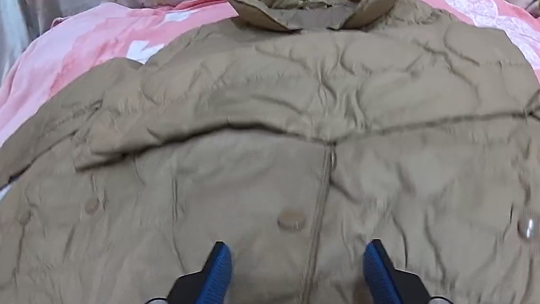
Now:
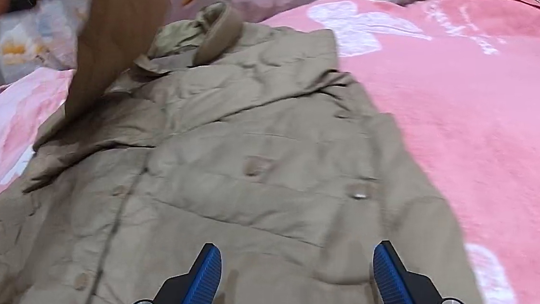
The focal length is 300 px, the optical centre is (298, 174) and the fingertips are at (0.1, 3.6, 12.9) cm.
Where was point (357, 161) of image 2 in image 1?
out of view
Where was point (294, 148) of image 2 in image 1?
out of view
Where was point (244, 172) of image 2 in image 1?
[518, 231]
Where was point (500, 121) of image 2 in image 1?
out of view
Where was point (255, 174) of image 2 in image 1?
[531, 238]
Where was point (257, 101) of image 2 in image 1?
[476, 110]
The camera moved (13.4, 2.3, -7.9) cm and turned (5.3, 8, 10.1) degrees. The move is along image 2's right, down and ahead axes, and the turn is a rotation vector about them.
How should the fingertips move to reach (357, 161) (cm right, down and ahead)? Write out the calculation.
In image 1: out of view, so can't triangulate
Depth ≈ 19.5 cm
Right of the camera = (x − centre x) × depth ÷ focal length = (357 − 298) × 19.5 ÷ 300 = 3.8 cm
Down from the camera = (y − centre y) × depth ÷ focal length = (161 − 174) × 19.5 ÷ 300 = -0.8 cm
Offset = (right, down, depth) − fingertips = (3.8, -0.8, 19.5) − (0.1, 3.6, 12.9) = (3.7, -4.4, 6.6) cm
Between the fingers? no
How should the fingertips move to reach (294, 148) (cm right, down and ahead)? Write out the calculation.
In image 1: out of view, so can't triangulate
Depth ≈ 21.2 cm
Right of the camera = (x − centre x) × depth ÷ focal length = (294 − 298) × 21.2 ÷ 300 = -0.3 cm
Down from the camera = (y − centre y) × depth ÷ focal length = (148 − 174) × 21.2 ÷ 300 = -1.8 cm
Offset = (right, down, depth) − fingertips = (-0.3, -1.8, 21.2) − (0.1, 3.6, 12.9) = (-0.4, -5.4, 8.3) cm
Between the fingers? no
